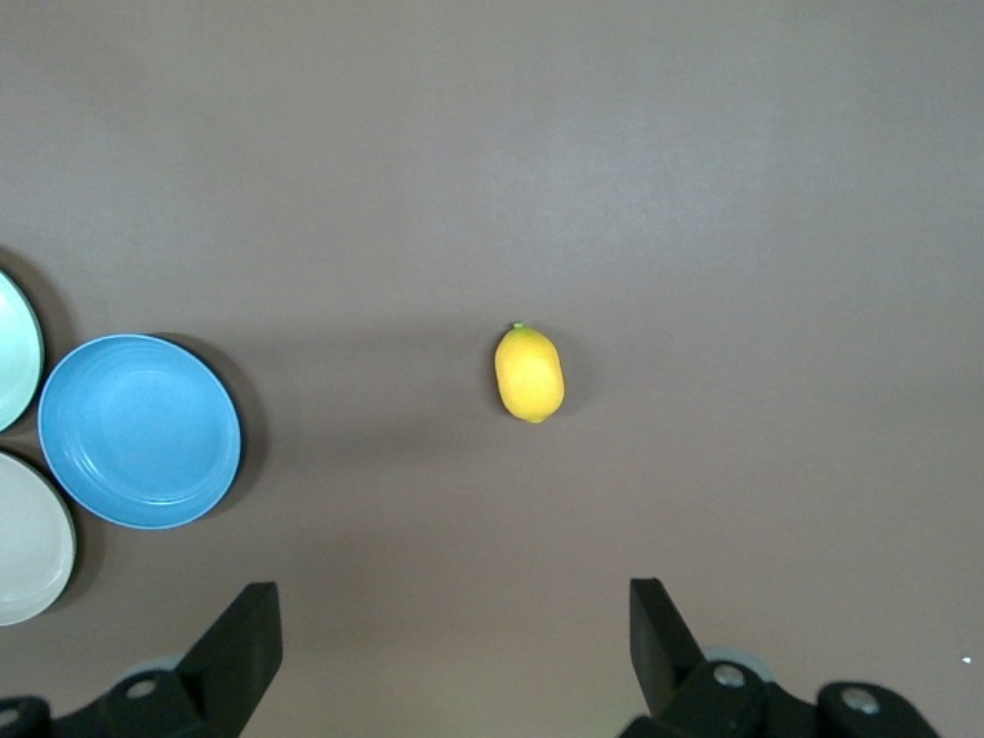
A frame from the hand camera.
Query: Would a gripper starting at the left edge of the image have less or more risk of hitting the blue plate at x=139, y=423 than one at the right edge?
1) less 2) more
Result: 2) more
Query: Is it a mistake to think the blue plate at x=139, y=423 is larger in real life than the lemon?
1) yes 2) no
Result: 2) no
Query: Which would you need a smaller bag to carry, the blue plate at x=139, y=423 or the lemon?
1) the blue plate 2) the lemon
Result: 2) the lemon
Query: With the camera turning leftward, would whatever is at the centre of the current view leave the shot earlier or later than the blue plate at x=139, y=423?
1) earlier 2) later
Result: 1) earlier
